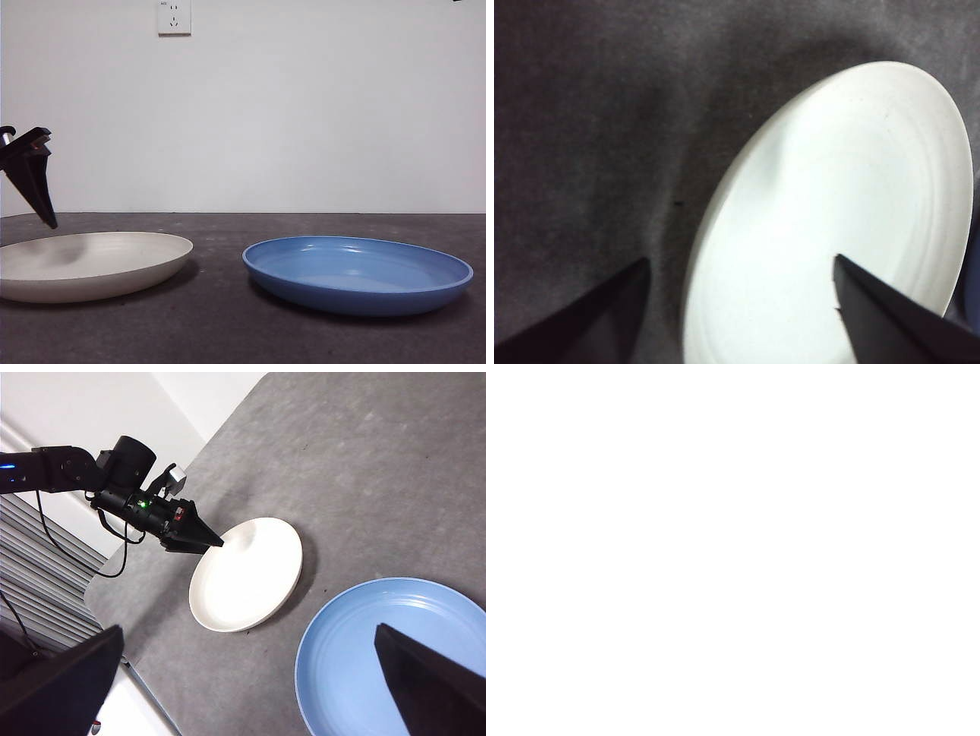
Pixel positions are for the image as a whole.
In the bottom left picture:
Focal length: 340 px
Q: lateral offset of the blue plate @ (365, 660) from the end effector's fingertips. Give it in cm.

My estimate is 12.2 cm right.

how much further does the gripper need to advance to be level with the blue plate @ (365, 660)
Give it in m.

It's 0.192 m.

